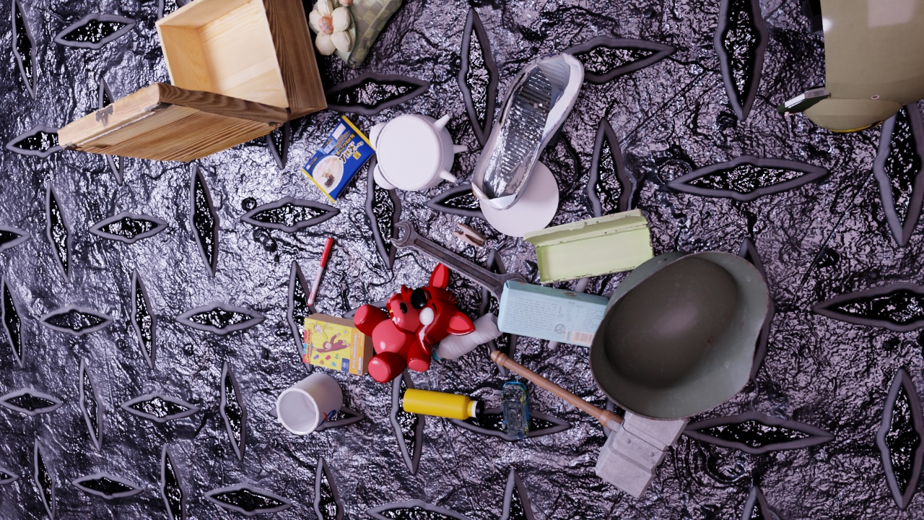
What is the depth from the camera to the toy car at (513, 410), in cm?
115.5
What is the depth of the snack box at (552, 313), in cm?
106.6
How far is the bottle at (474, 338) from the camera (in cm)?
115.7
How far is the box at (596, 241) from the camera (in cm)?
103.7
